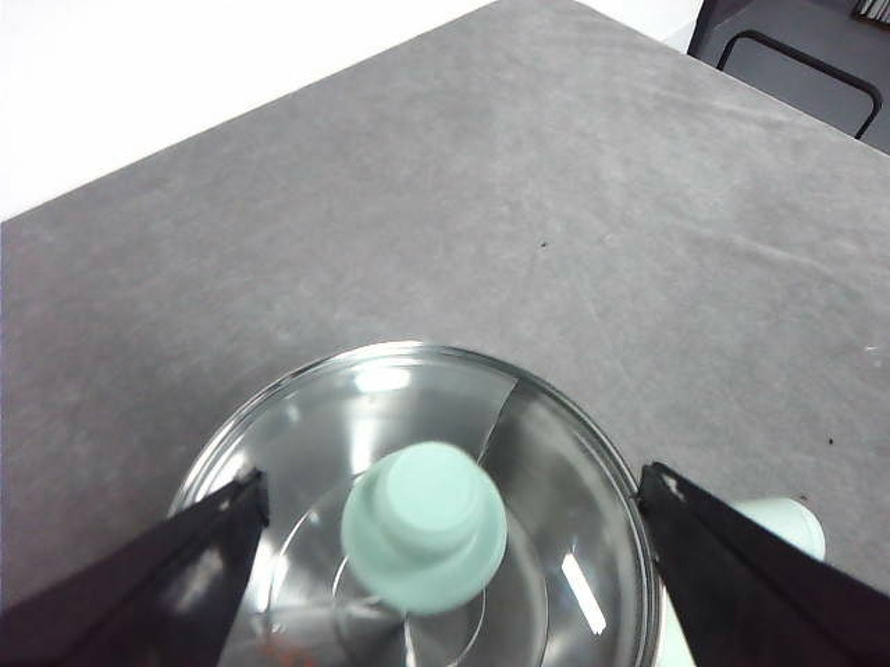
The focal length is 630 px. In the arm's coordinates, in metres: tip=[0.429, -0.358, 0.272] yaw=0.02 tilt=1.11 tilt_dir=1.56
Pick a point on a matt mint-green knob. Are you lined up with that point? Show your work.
Matt mint-green knob: pixel (424, 517)
Going straight down, the gripper lands at: (445, 617)
Offset right in the picture ~ -0.007 m
Offset up in the picture ~ 0.018 m
Picture right, in the arm's axes = (cos(yaw), sin(yaw)) = (cos(0.02), sin(0.02)) = (1.000, 0.020)
Picture up, in the arm's axes = (-sin(yaw), cos(yaw)) = (-0.020, 1.000)
Move = offset right * picture right + offset up * picture up = -0.007 * (1.000, 0.020) + 0.018 * (-0.020, 1.000) = (-0.007, 0.018) m
Target = tip + move = (0.429, -0.358) + (-0.007, 0.018) = (0.422, -0.340) m
Distance to move = sqrt((-0.007)**2 + 0.018**2) = 0.019 m
Lined up (within 0.02 m)? 0.019 < 0.02, so yes
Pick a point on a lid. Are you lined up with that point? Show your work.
Lid: pixel (359, 406)
Going straight down, the gripper lands at: (445, 617)
Offset right in the picture ~ -0.033 m
Offset up in the picture ~ 0.083 m
Picture right, in the arm's axes = (cos(yaw), sin(yaw)) = (cos(0.02), sin(0.02)) = (1.000, 0.020)
Picture up, in the arm's axes = (-sin(yaw), cos(yaw)) = (-0.020, 1.000)
Move = offset right * picture right + offset up * picture up = -0.033 * (1.000, 0.020) + 0.083 * (-0.020, 1.000) = (-0.035, 0.082) m
Target = tip + move = (0.429, -0.358) + (-0.035, 0.082) = (0.394, -0.276) m
Distance to move = sqrt((-0.035)**2 + 0.082**2) = 0.089 m
Lined up (within 0.02 m)? 0.089 >= 0.02, so no
